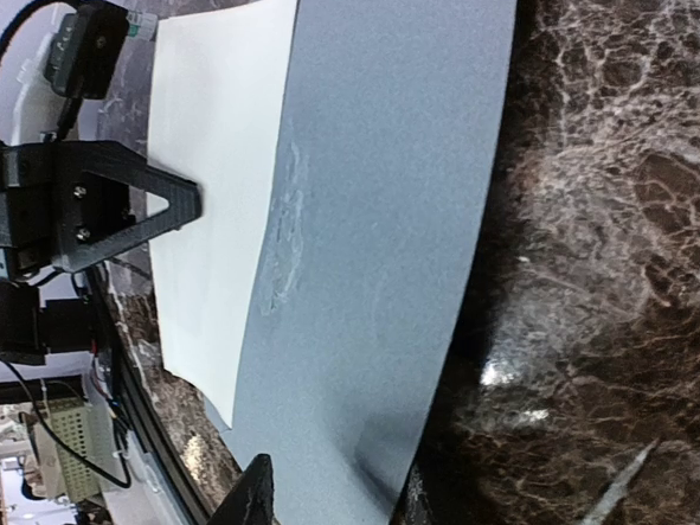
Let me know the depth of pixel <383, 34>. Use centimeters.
Approximately 10 cm.

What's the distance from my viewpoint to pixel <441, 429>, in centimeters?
Approximately 9 cm.

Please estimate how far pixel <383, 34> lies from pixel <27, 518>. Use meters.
Approximately 3.85 m.

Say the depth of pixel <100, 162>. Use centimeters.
Approximately 16 cm.

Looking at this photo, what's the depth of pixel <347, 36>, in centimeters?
Approximately 11 cm.

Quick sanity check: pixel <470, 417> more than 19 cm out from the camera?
No.

